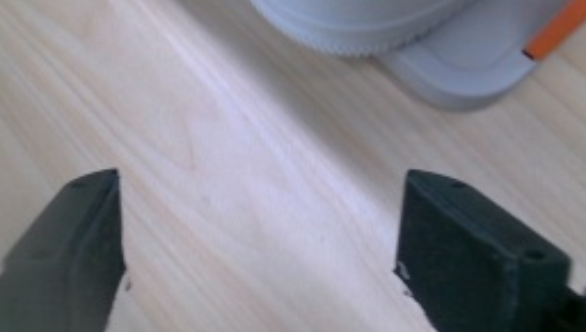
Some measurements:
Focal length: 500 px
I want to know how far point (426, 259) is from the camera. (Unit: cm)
Approximately 9 cm
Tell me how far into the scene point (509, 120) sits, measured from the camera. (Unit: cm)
Approximately 20 cm
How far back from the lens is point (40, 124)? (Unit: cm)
Approximately 20 cm
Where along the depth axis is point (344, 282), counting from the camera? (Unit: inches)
Approximately 7 in
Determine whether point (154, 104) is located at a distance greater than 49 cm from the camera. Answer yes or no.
No
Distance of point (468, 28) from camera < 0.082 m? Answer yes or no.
No
